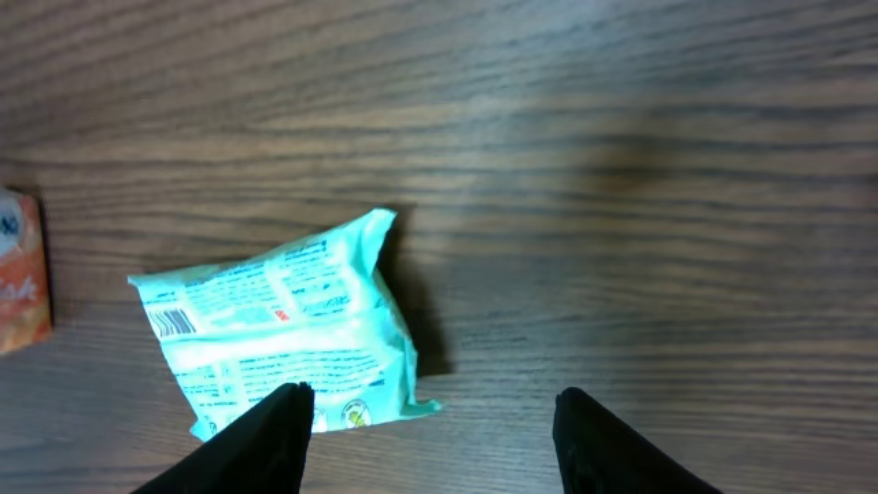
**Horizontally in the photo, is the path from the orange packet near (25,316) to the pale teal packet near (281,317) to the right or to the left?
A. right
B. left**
A. right

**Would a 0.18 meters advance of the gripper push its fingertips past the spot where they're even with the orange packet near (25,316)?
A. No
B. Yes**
B. Yes

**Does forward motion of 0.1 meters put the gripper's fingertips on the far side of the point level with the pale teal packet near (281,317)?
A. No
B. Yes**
B. Yes

